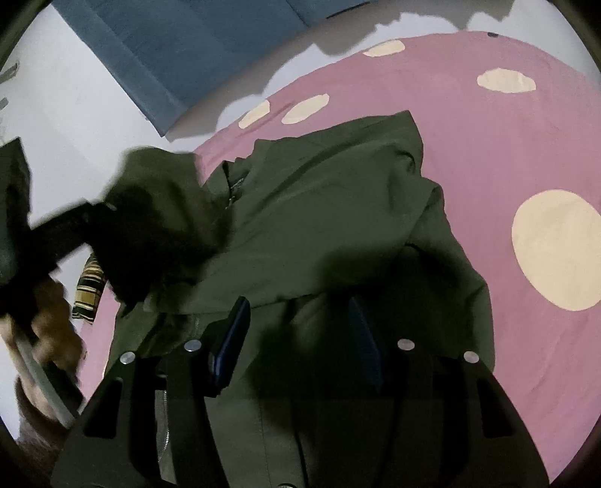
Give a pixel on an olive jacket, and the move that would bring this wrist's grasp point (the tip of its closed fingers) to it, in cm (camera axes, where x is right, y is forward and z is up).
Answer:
(319, 209), offset (1.4, 5.9, 6.4)

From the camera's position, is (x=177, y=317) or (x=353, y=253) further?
(x=177, y=317)

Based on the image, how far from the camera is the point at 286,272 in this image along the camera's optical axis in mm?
173

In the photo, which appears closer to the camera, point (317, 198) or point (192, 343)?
point (192, 343)

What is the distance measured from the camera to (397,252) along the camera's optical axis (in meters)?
0.132

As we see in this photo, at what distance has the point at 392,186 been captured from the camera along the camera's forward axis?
154mm

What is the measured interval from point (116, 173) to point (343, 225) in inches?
53.59

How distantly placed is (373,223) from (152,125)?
105.2 centimetres

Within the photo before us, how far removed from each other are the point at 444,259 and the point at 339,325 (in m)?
0.074

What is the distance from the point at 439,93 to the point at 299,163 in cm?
22.5

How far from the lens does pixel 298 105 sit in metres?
0.415

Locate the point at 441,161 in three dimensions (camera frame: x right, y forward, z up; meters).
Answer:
(0.125, 0.171, 0.072)

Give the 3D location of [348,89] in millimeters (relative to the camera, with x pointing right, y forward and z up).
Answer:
(85, 347, 277)

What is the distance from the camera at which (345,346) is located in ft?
0.411

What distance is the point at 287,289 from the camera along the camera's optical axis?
16.3cm

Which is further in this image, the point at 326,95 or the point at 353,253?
the point at 326,95

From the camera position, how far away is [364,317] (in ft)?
0.304

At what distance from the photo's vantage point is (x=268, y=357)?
14.6cm
